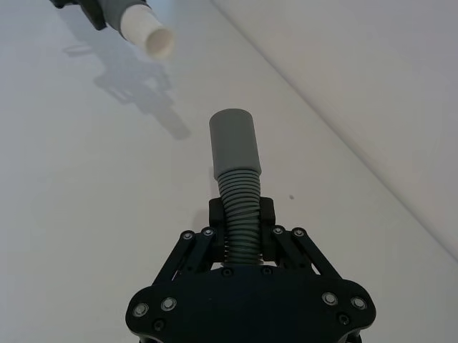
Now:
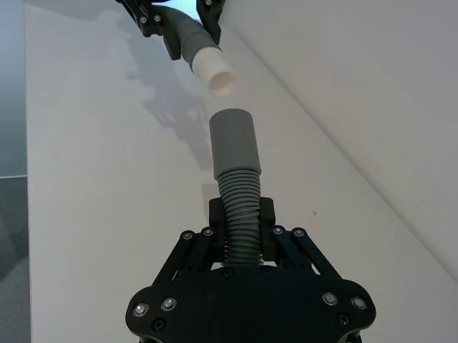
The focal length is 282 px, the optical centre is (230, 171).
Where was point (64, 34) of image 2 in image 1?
out of view
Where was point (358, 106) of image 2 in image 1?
[334, 65]
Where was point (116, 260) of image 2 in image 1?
[30, 284]
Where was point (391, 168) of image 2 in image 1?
[373, 135]
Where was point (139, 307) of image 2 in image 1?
on the gripper
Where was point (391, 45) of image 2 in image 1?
out of view
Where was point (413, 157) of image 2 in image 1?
[397, 120]
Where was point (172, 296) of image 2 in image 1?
on the gripper
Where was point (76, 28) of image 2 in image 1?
out of view
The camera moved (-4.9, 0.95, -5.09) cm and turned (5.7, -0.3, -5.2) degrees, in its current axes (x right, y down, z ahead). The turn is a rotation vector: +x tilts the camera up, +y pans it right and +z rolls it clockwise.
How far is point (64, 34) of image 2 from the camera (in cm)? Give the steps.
Match in image 1: out of view, so can't triangulate
Estimated depth ≈ 45.8 cm
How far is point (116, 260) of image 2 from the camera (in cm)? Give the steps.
Match in image 1: (30, 284)
Lens distortion: small
Without the rotation = (30, 284) rotated by (-5.7, 0.3, 5.2) degrees = (13, 298)
Parallax in x = 13 - 116 = -103 px
Pixels from centre = 13 - 230 = -217 px
Depth = (focal length × move right - pixels from centre × move ahead) / parallax = (282 × (-4.9) - (-217) × (-5.09)) / (-103) = (-1381.8 - 1104.53) / (-103) = -2486.33 / (-103) = 24.1 cm
